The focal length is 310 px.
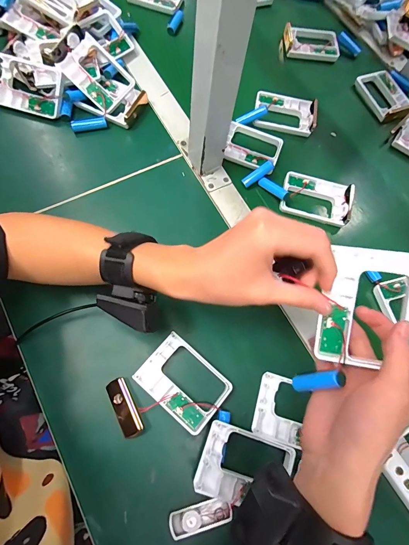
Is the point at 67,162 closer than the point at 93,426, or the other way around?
the point at 93,426

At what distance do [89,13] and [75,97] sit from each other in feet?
0.501

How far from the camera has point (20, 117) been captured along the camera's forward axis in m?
0.466

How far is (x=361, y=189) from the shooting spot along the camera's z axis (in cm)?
53.0

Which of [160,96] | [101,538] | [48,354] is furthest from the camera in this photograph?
[160,96]

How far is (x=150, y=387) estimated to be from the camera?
34.2cm

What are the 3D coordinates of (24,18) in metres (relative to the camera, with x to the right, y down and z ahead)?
(-0.278, -0.392, 0.478)

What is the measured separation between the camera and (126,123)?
18.38 inches

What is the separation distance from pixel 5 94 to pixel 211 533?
62.3cm

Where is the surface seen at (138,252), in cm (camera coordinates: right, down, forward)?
(-6.0, -1.8, 28.1)

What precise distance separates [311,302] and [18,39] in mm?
584

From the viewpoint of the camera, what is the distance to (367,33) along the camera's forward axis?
24.40 inches

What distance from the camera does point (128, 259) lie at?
27.6cm

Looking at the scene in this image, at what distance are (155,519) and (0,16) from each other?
716 mm

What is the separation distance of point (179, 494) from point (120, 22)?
2.270 feet

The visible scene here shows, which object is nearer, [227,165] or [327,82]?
[227,165]

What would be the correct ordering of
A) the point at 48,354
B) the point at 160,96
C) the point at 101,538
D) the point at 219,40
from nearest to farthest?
1. the point at 219,40
2. the point at 101,538
3. the point at 48,354
4. the point at 160,96

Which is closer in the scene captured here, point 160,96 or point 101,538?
point 101,538

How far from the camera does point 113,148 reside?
1.524 ft

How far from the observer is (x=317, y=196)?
459mm

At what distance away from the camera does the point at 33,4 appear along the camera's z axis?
474 mm

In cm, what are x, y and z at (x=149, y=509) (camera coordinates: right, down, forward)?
(-5.5, 23.9, 31.2)

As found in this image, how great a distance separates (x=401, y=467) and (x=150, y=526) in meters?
0.271
